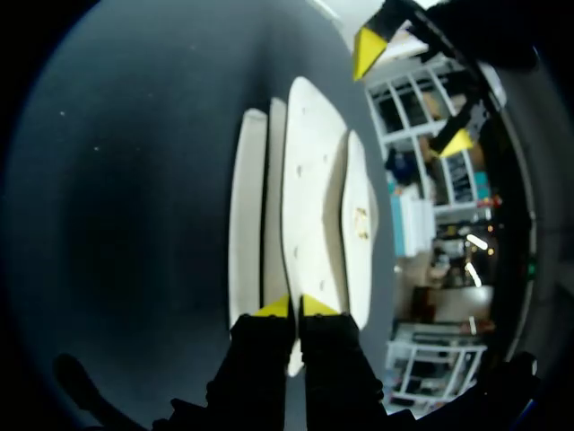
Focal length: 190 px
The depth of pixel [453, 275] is 2.70 m.
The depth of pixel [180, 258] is 0.11 m.
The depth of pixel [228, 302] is 0.13 m.
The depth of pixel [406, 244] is 1.40 m.
